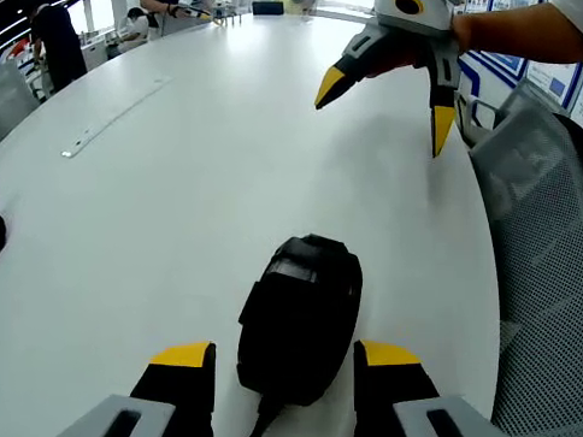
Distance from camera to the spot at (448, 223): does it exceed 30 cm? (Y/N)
N
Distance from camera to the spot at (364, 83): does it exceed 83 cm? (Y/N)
N
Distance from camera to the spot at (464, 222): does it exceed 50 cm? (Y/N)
N
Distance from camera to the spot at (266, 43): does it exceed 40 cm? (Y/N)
Y
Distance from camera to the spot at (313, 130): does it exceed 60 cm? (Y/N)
N
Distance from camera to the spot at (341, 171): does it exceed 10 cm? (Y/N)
Y
